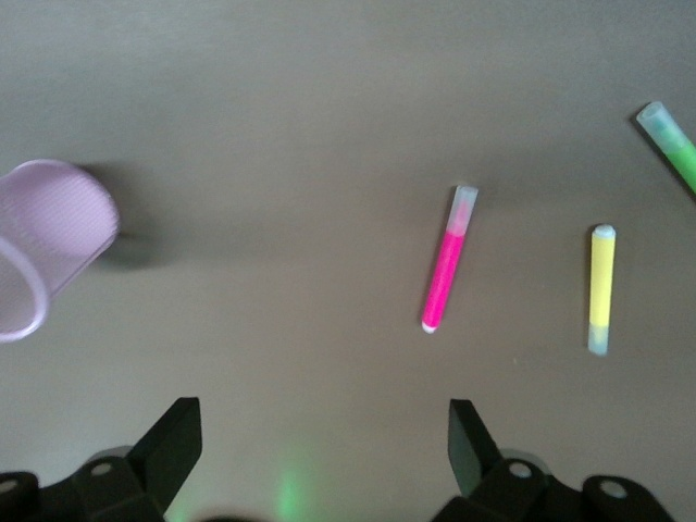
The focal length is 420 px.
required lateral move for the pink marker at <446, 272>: right
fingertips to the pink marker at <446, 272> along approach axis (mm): 181
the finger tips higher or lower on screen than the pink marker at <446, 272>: lower
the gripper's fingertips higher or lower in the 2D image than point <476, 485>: higher
